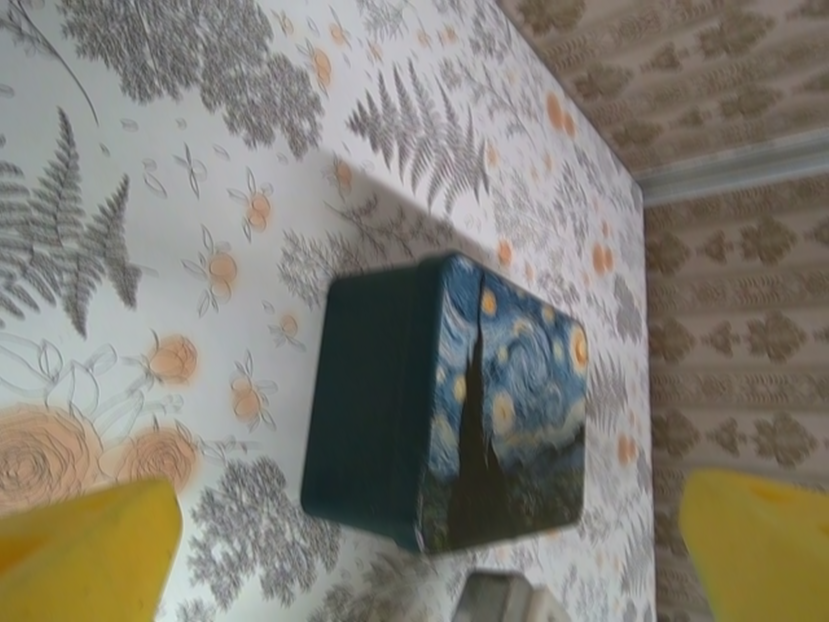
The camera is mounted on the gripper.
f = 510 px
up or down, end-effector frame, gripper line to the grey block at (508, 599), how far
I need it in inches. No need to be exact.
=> down 4 in
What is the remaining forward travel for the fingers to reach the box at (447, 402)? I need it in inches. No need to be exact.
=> 4 in
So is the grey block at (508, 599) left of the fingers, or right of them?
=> right
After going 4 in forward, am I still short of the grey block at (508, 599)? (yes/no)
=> no
